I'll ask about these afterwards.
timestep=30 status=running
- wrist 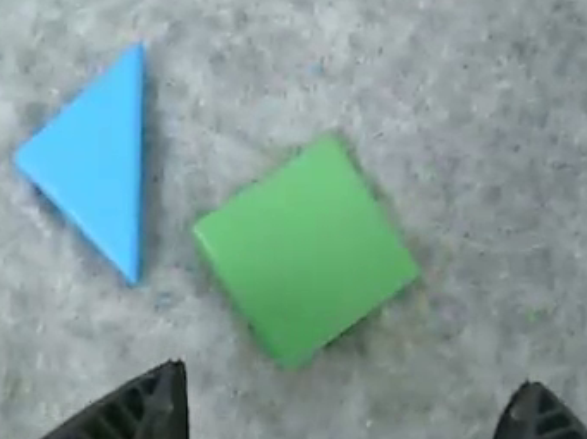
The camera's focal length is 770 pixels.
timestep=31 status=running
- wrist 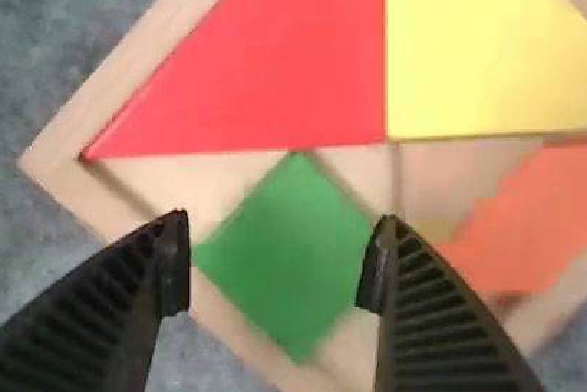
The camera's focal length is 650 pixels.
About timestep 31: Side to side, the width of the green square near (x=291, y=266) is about 1.5 in.
